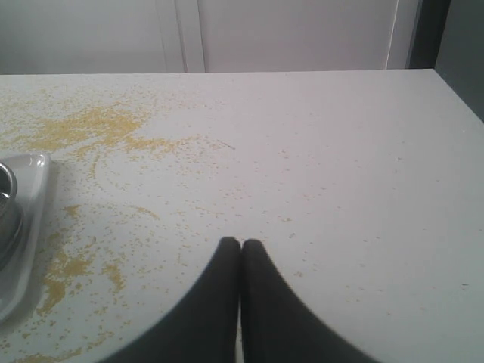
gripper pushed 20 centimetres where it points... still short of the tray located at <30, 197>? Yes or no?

Yes.

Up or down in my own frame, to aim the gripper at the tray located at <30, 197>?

Down.

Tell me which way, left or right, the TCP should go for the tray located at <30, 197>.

Left.

